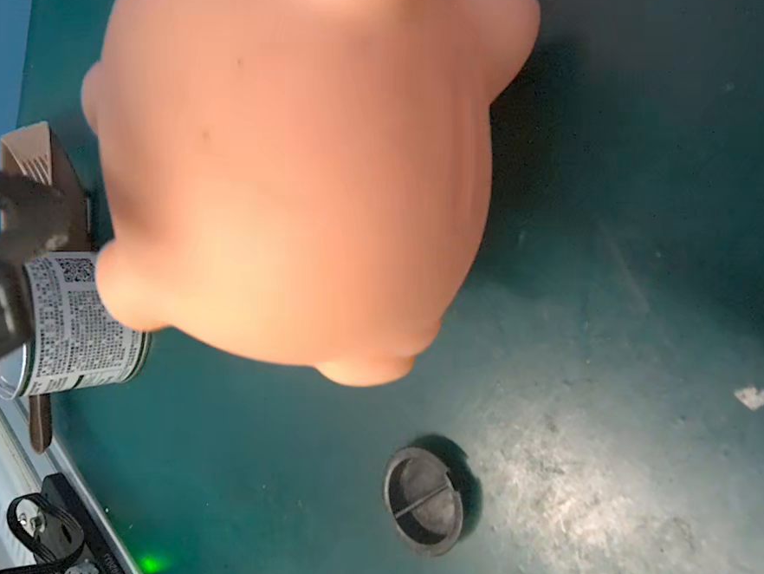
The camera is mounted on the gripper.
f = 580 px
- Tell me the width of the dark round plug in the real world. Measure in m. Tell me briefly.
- Roughly 0.025 m.
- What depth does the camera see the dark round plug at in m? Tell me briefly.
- Somewhere near 0.207 m.
